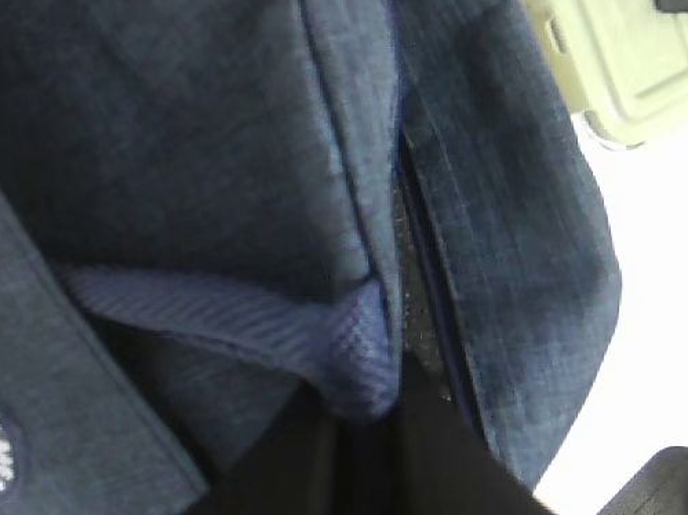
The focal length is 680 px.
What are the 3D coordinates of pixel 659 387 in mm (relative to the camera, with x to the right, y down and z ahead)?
(188, 77, 413)

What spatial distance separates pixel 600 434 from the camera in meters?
0.382

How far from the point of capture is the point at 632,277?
41.5 cm

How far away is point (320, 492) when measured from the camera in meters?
0.078

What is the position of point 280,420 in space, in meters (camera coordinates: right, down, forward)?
(-0.009, 0.022, 0.094)

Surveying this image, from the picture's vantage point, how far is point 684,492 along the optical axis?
1.591 metres

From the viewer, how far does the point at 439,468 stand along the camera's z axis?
0.271 ft

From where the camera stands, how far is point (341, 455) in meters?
0.095

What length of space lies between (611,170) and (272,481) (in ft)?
1.290

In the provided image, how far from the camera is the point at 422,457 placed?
0.086m

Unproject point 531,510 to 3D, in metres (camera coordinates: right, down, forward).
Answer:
(0.020, 0.027, 0.074)

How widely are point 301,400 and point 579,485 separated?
31.4cm

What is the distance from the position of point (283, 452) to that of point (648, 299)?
0.388 meters

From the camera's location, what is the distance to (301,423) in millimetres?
92

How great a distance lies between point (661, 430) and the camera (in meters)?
0.408

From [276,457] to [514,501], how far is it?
2.8 cm

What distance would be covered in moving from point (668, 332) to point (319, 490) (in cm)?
40.3
